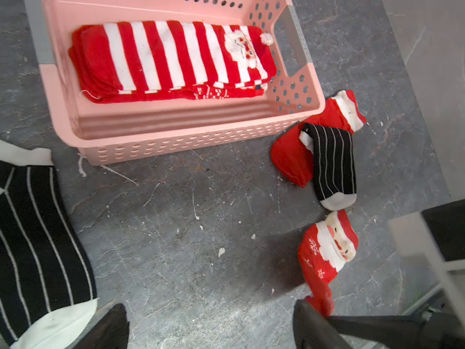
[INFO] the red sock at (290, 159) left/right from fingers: 122 millimetres right
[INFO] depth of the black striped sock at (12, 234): 204 millimetres
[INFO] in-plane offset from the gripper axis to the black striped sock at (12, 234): 181 millimetres left; 38 millimetres down
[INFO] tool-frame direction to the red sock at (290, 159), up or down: down
